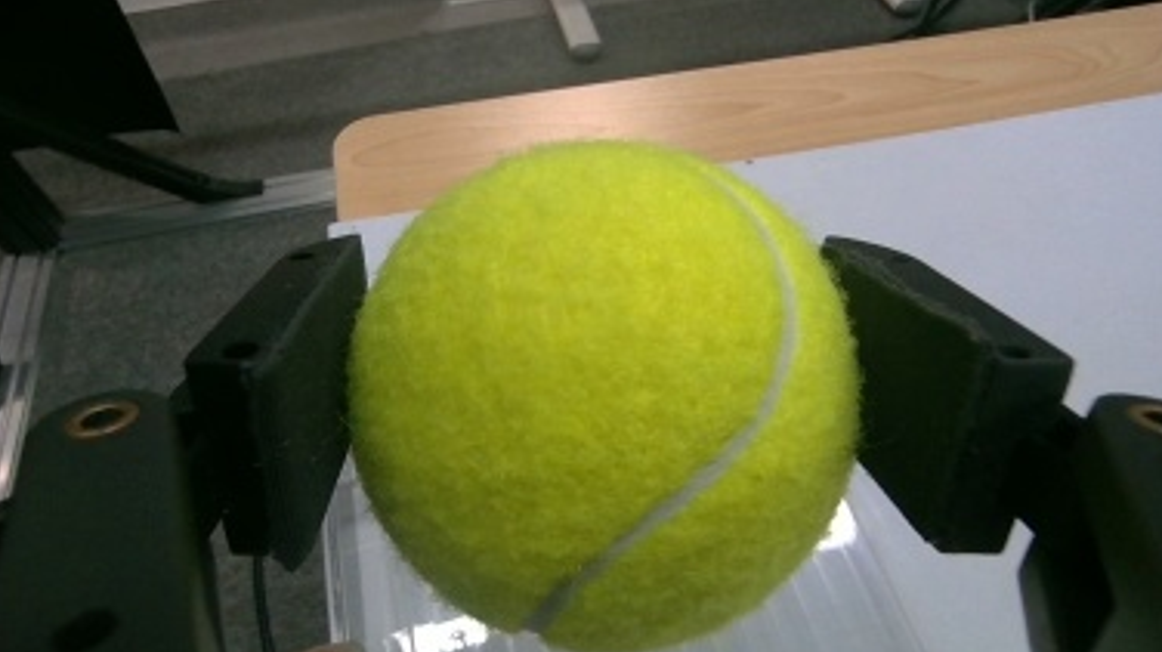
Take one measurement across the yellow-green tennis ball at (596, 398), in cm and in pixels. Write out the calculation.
Physical size: about 6.9 cm
Opposite edges: (350, 398), (857, 398)
Apparent size = 857 - 350 = 507 px
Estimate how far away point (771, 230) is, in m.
0.09
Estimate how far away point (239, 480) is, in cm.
7.9
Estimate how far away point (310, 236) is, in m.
1.25
